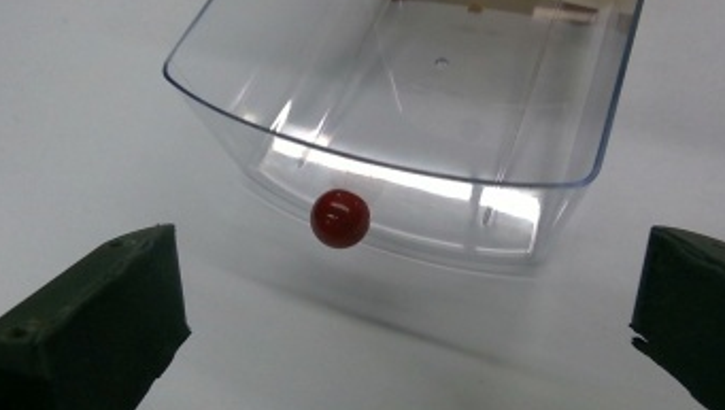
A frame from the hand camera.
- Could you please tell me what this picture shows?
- A clear plastic drawer or bin with a shiny red ball-like knob at its front sits on a pale surface, between the two dark jaws of a gripper.
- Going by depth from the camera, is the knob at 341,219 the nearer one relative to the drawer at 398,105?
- Yes
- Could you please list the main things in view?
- Clear plastic drawer, red knob, gripper jaws
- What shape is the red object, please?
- Round, like a ball
